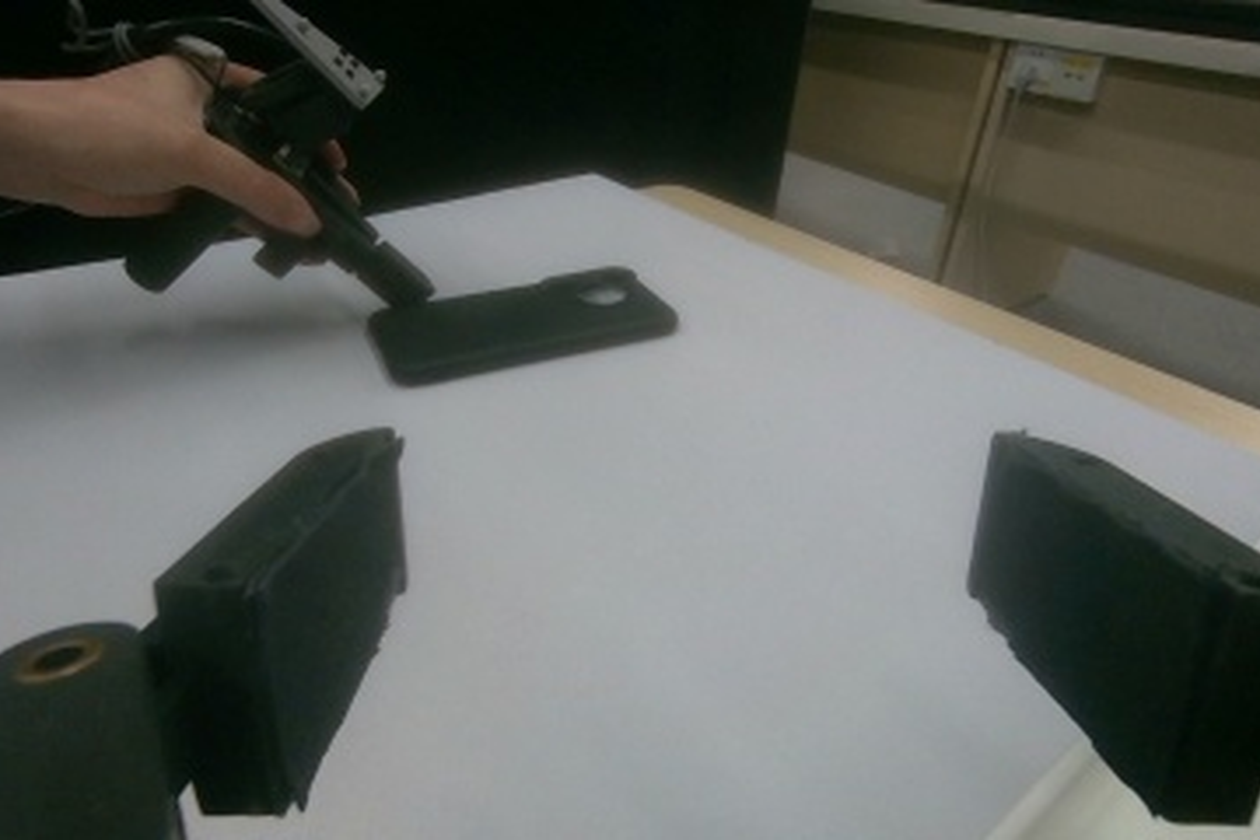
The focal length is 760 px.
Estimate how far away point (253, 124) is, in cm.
36.1
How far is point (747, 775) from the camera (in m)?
0.214
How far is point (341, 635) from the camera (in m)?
0.077
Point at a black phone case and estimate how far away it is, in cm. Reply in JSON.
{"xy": [589, 309], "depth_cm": 44.2}
